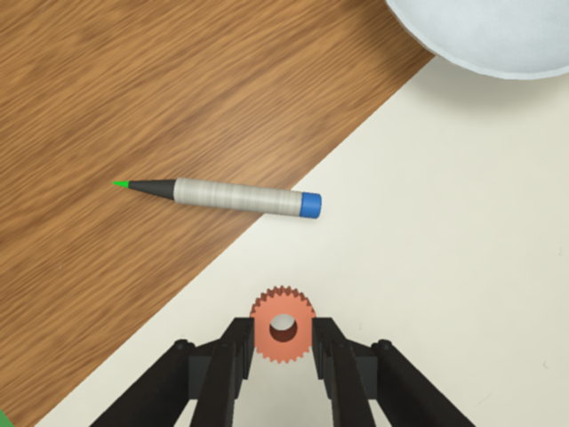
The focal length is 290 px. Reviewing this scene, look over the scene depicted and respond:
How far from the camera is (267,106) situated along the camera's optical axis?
165 mm

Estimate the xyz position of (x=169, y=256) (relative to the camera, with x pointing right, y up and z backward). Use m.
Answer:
(-0.065, -0.024, -0.161)

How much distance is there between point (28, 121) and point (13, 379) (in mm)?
141

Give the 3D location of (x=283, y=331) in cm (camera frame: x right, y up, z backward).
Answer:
(-0.1, -6.6, -16.1)

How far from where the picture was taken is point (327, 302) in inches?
6.47

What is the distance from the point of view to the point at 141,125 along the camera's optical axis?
16.1cm

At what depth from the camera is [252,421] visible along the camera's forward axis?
16.2 centimetres

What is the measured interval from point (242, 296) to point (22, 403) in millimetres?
132

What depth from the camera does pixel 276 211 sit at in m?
0.15

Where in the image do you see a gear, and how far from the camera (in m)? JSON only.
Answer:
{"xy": [286, 338], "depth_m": 0.151}

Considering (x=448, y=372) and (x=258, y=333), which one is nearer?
(x=258, y=333)

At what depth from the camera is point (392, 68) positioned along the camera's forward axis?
6.66 inches

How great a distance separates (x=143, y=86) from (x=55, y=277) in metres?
0.12

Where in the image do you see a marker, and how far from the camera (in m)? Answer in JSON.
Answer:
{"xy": [231, 196], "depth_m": 0.147}

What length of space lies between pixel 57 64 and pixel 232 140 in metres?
0.10

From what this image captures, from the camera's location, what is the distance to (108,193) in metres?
0.16

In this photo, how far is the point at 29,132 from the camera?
0.16 meters
